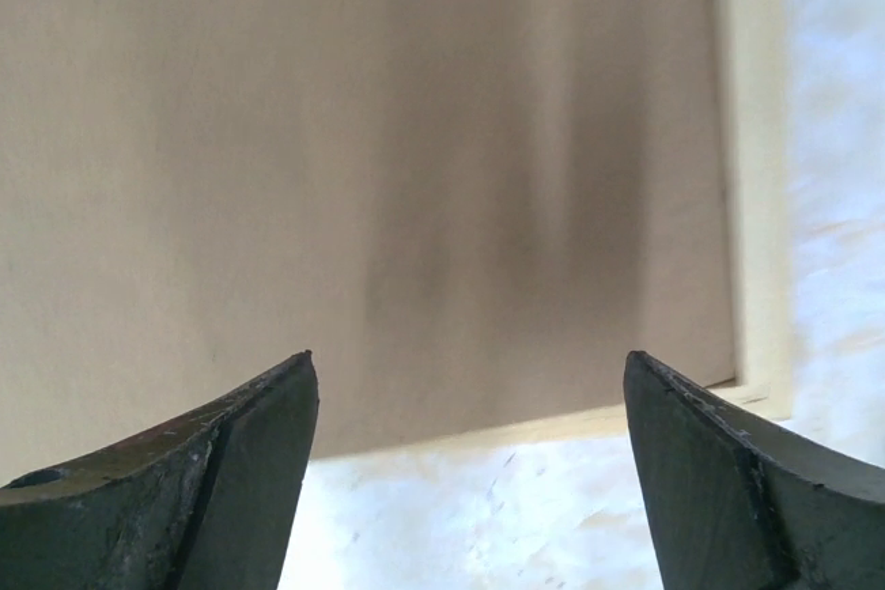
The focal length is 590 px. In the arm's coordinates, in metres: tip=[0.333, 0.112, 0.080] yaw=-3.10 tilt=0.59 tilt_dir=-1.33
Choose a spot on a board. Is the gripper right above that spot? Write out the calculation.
Board: pixel (317, 155)
Spot straight below the gripper: (496, 290)
Gap right in the picture ≈ -0.061 m
Gap up in the picture ≈ 0.046 m
Picture right, in the arm's axes = (cos(yaw), sin(yaw)) = (cos(-3.10), sin(-3.10)) = (-0.999, -0.042)
Picture up, in the arm's axes = (-sin(yaw), cos(yaw)) = (0.042, -0.999)
Move = gap right * picture right + gap up * picture up = -0.061 * (-0.999, -0.042) + 0.046 * (0.042, -0.999) = (0.063, -0.043) m
Target = tip + move = (0.333, 0.112) + (0.063, -0.043) = (0.396, 0.069) m
Length of the move = sqrt(0.063^2 + (-0.043)^2) = 0.076 m
Lined up (within 0.02 m)? 0.076 >= 0.02, so no
